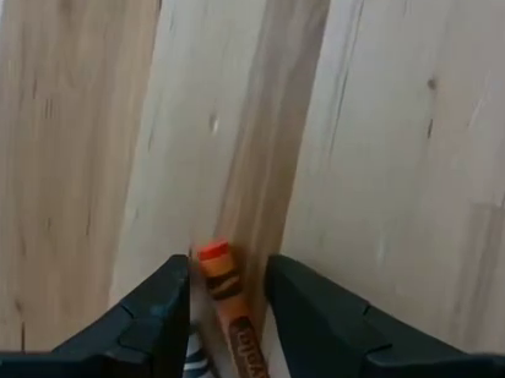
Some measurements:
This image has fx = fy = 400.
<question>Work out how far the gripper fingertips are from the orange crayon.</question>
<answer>0.9 centimeters</answer>
